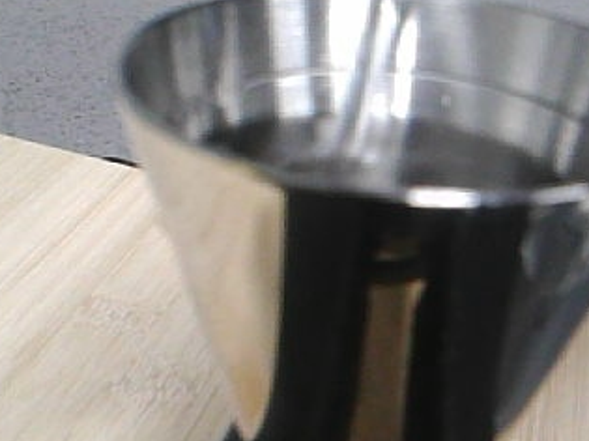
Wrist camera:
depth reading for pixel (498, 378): 74 mm
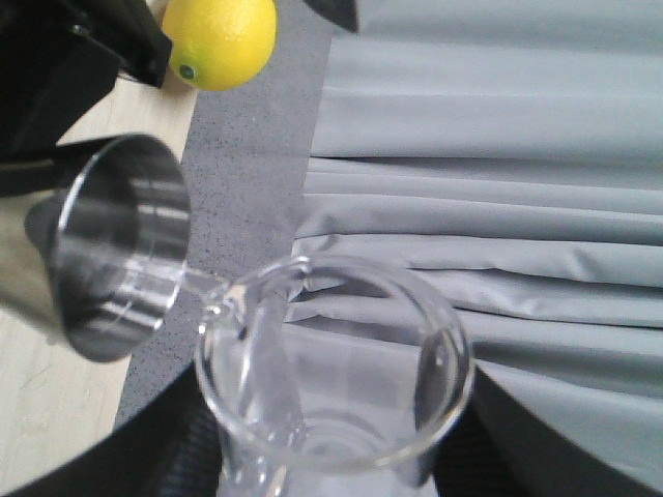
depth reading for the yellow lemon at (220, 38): 280 mm
